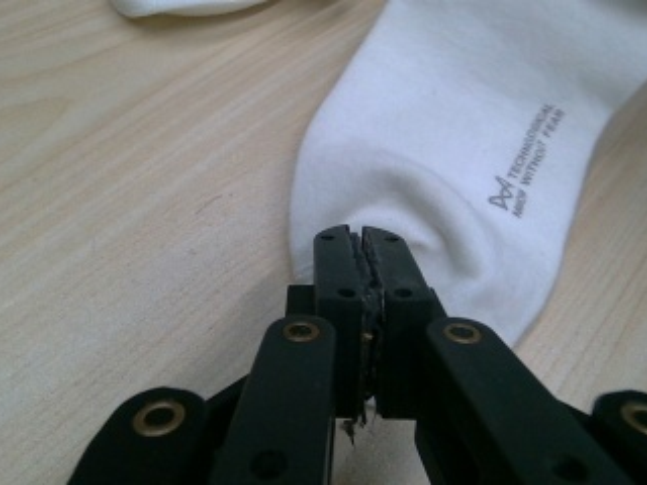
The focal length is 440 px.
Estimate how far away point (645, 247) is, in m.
0.135
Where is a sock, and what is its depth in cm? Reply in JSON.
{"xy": [484, 85], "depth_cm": 14.9}
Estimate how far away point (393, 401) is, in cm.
7.6
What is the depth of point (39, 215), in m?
0.117
